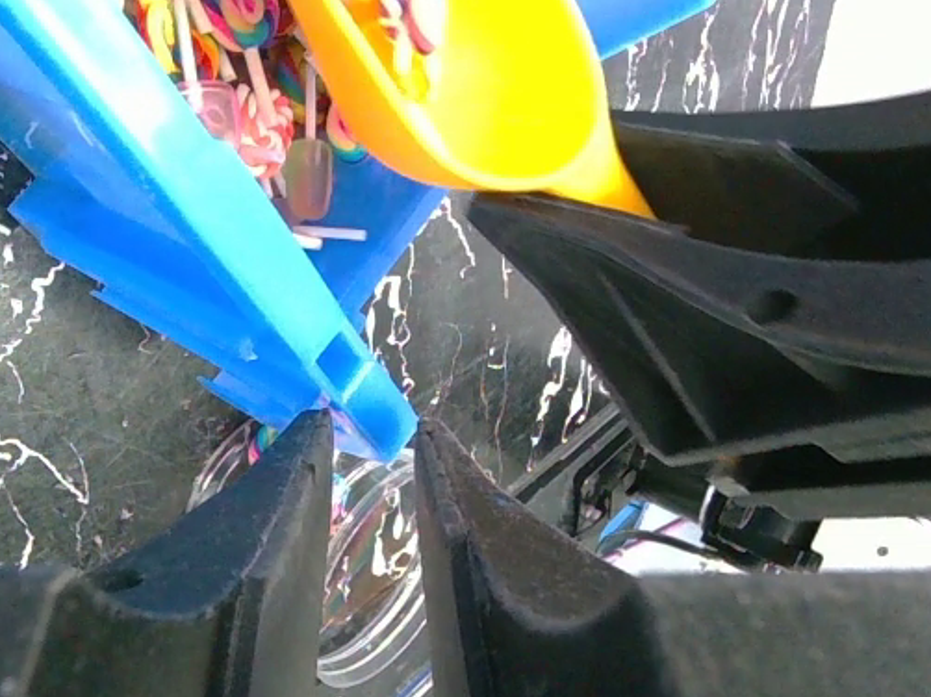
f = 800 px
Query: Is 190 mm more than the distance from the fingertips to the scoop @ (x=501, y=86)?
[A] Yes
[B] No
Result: A
